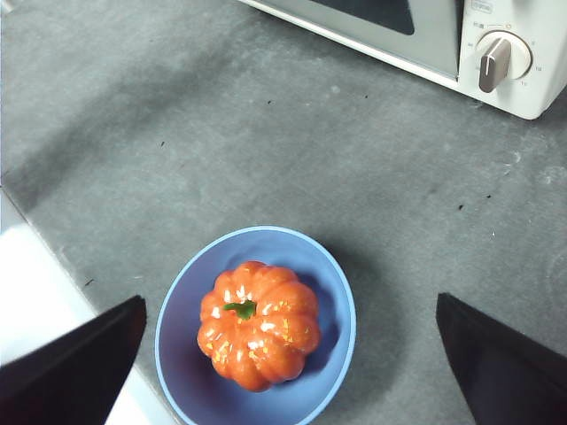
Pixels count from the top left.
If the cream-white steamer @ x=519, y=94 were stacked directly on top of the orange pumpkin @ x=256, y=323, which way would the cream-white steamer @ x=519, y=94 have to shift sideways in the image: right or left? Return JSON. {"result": "left"}
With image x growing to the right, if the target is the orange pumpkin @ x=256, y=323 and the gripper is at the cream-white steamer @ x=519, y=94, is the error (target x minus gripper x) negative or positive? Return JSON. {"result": "negative"}
